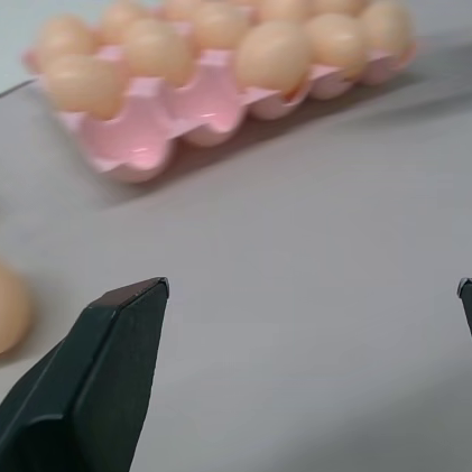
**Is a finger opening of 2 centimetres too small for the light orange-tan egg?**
Yes

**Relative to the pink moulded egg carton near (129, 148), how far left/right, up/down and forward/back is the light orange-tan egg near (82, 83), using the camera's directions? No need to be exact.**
Left: 2 centimetres / up: 3 centimetres / back: 1 centimetre

